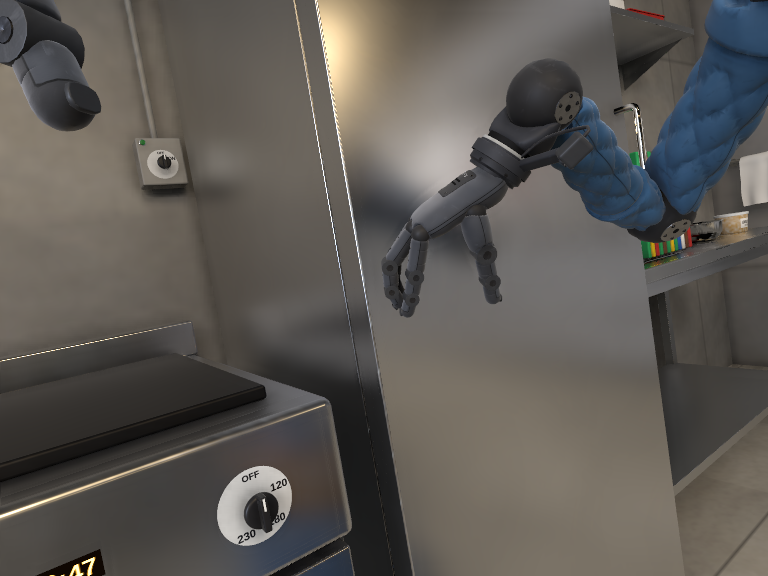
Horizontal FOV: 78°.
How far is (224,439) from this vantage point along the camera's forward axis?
491 mm

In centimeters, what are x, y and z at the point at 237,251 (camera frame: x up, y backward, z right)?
(7.7, -100.3, -30.7)

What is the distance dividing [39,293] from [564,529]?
3.725 feet

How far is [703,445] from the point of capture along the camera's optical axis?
1.524 meters

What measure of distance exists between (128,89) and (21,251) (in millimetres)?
440

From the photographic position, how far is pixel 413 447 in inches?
25.54

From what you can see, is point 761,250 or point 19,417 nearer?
point 19,417

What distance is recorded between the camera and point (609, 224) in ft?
3.069

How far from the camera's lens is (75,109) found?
0.143 metres

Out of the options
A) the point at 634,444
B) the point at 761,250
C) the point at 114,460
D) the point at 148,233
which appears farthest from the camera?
the point at 761,250

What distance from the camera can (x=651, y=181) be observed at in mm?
598

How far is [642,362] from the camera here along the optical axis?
983 mm

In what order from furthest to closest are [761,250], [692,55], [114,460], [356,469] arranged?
[692,55]
[761,250]
[356,469]
[114,460]

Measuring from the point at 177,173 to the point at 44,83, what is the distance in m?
1.089

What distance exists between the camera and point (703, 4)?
273.4cm

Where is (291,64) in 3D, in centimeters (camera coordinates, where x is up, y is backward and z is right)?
(31.3, -67.0, -13.0)

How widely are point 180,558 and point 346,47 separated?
23.97 inches

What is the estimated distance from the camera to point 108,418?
55.8 centimetres

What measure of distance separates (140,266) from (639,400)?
1139mm

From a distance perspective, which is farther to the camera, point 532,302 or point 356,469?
point 532,302

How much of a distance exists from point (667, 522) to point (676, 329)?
183.9 centimetres

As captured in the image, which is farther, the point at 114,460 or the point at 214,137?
the point at 214,137

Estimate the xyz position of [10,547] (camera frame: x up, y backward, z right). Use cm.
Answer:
(-21.2, -39.1, -30.5)
